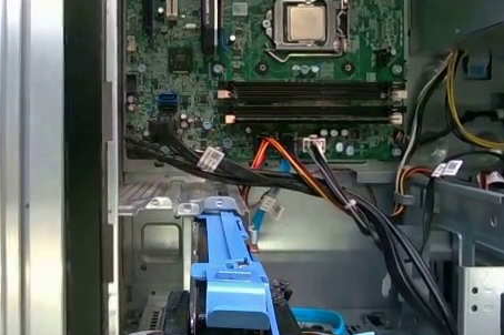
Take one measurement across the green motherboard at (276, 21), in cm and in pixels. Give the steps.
Physical size ≈ 24.4 cm
Edge pixels: (126, 20), (404, 23)
Size in the image = sqrt((404 - 126)^2 + (23 - 20)^2) = 278 px
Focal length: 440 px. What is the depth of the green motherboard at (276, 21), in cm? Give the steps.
Depth = focal length * physical size / size in the image = 440 * 24.4 / 278 = 38.6 cm
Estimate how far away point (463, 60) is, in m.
0.393
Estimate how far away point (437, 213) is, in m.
0.331
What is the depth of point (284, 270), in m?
0.406
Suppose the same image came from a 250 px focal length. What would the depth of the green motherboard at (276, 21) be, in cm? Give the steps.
Depth = focal length * physical size / size in the image = 250 * 24.4 / 278 = 21.9 cm
